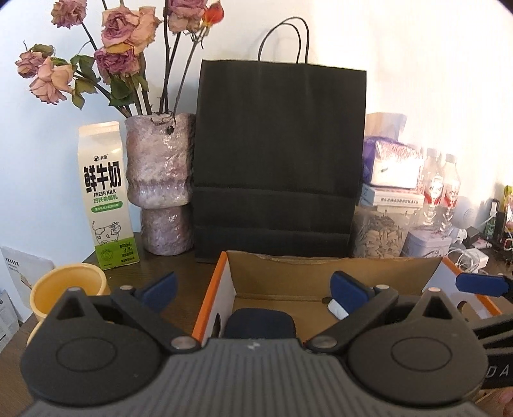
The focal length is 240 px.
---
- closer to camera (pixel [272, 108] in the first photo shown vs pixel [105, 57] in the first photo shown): pixel [105, 57] in the first photo shown
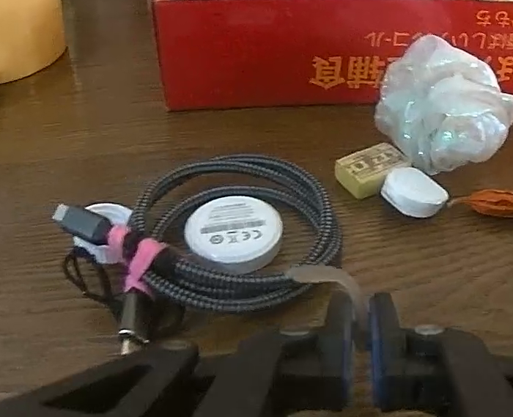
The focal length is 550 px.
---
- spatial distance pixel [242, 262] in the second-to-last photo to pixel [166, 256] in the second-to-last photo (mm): 181
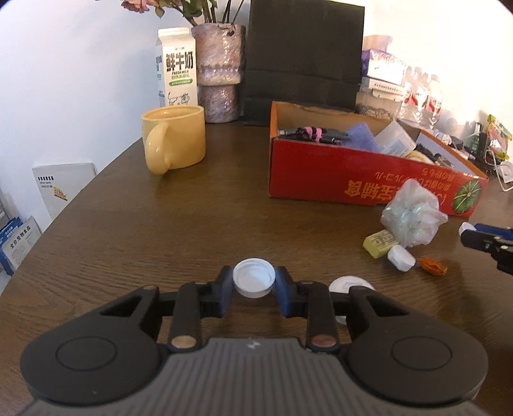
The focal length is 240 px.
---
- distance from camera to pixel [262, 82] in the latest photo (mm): 473
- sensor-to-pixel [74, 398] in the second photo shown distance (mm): 79
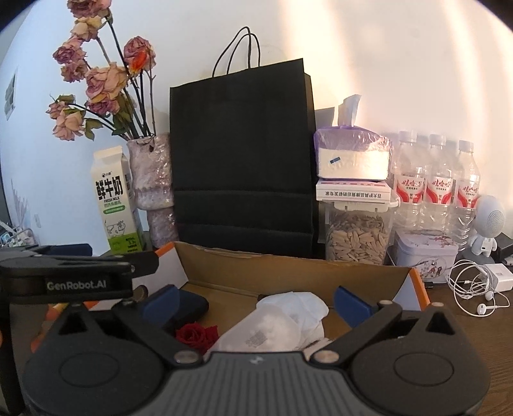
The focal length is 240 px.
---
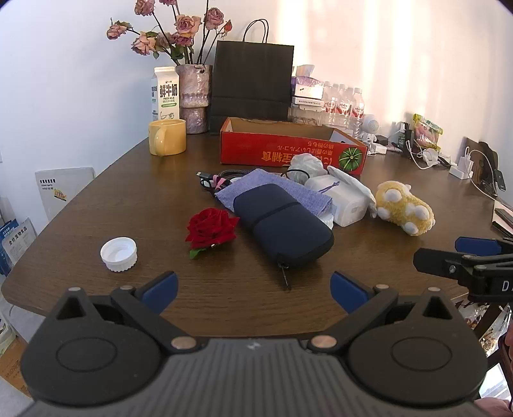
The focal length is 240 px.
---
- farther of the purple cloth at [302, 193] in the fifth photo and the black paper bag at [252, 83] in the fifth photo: black paper bag
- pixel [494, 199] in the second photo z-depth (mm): 232
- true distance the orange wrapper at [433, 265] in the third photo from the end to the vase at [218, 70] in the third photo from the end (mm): 513
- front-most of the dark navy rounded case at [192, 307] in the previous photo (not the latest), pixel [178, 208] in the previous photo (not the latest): dark navy rounded case at [192, 307] in the previous photo (not the latest)
